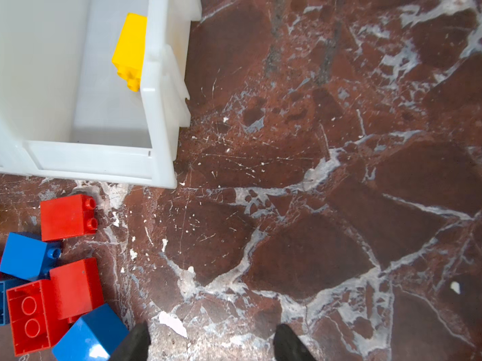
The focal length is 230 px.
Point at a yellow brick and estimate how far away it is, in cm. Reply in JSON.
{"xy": [127, 59], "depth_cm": 17.0}
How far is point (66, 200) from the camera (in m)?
0.189
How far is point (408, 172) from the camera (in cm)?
16.7
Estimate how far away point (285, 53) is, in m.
0.189
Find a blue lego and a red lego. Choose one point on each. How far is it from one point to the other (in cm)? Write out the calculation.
Blue lego: at (82, 351), depth ~ 16.0 cm
Red lego: at (69, 219), depth ~ 18.8 cm
Gap in the image plane ~ 8.8 cm
Depth gap = 18.8 - 16.0 = 2.8 cm
Straight-line distance = sqrt(gap in the image plane**2 + depth gap**2) = sqrt(8.8**2 + 2.8**2) = 9.2 cm
